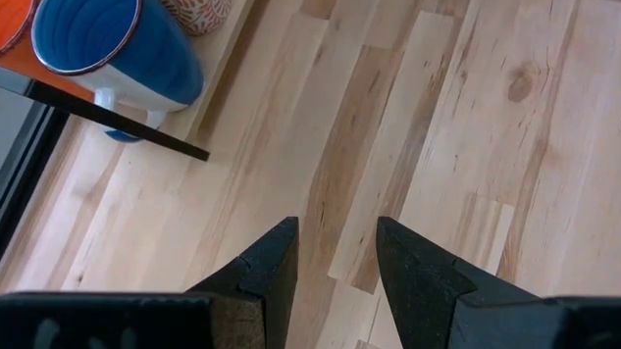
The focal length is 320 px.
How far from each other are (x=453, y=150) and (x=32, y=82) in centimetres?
30.2

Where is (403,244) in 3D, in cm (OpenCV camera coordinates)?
(2.5, 1.9, 8.3)

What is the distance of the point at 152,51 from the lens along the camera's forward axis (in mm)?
225

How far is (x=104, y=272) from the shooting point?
1.112 ft

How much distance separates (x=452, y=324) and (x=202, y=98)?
295 mm

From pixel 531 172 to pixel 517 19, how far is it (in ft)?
0.492

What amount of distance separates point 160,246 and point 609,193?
41.2cm

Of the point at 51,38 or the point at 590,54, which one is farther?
the point at 590,54

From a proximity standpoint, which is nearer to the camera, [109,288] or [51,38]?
[51,38]

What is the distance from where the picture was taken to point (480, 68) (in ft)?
0.975

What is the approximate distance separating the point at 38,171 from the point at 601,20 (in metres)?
0.616

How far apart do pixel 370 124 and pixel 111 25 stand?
23.3 cm

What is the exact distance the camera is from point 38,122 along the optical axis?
1.276 ft

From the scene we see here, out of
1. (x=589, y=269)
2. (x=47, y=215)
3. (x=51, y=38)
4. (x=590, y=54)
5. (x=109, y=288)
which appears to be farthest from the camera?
(x=47, y=215)

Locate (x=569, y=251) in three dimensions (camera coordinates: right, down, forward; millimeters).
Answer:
(209, 62, 251)

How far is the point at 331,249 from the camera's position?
29.3 cm

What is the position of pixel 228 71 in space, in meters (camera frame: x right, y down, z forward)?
(-0.092, -0.116, 0.356)

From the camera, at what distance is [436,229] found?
277mm

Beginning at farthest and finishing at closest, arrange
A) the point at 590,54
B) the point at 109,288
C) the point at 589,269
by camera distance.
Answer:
1. the point at 109,288
2. the point at 590,54
3. the point at 589,269

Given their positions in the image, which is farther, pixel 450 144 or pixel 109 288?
pixel 109 288

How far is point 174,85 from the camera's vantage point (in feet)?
0.852

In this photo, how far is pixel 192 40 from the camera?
0.313 metres

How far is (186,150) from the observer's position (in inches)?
11.98
